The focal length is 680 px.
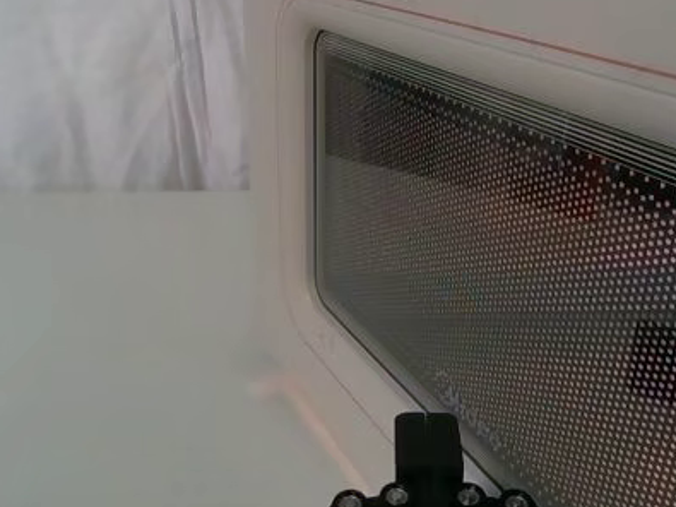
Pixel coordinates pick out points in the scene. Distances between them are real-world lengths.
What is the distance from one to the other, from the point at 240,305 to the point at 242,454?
0.137m

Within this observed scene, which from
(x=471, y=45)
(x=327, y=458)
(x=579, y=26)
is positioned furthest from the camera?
(x=327, y=458)

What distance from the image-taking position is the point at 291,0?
0.876 ft

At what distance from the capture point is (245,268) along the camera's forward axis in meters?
0.510

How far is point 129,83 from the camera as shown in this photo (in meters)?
0.654

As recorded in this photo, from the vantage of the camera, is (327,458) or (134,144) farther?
(134,144)

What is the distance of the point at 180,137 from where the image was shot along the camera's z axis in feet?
2.223

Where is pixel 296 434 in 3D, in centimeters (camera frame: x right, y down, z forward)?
(-2.0, 9.1, 35.4)

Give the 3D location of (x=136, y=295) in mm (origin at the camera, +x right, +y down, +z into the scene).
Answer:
(-138, 28, 480)

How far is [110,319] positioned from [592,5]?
0.379 meters

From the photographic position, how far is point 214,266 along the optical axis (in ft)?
1.686

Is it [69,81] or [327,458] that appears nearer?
[327,458]

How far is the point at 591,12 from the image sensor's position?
15.3cm

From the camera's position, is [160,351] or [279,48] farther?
[160,351]

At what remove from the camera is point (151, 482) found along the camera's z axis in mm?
332

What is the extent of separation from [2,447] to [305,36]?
0.830ft

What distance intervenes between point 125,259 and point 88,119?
214mm

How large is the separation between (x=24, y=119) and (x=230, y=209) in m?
0.236

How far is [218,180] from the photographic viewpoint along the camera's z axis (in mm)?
696

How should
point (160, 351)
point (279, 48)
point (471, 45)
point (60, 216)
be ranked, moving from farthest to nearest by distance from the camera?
point (60, 216)
point (160, 351)
point (279, 48)
point (471, 45)

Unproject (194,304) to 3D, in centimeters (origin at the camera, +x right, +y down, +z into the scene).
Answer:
(-9.6, 3.3, 46.9)

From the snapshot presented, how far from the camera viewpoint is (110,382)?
398 millimetres

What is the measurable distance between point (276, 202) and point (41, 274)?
0.835 ft
